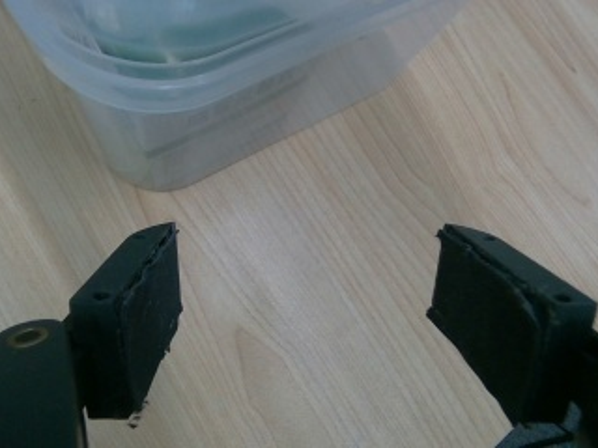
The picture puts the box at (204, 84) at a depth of 10.1 centimeters.
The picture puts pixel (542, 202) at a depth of 25.3 centimeters.
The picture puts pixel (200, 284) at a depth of 18.1 centimeters.
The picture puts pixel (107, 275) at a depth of 7.4 centimeters.
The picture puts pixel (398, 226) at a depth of 22.0 centimeters.
